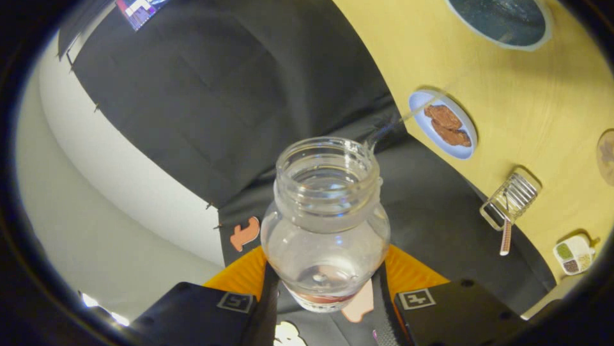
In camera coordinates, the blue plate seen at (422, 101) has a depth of 39.2 cm.
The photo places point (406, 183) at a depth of 67.0 cm.
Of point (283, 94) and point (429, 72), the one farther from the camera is point (283, 94).
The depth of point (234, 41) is 68.4 cm.
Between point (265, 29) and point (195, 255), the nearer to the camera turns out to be point (265, 29).
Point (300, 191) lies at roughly 7.5 cm from the camera.
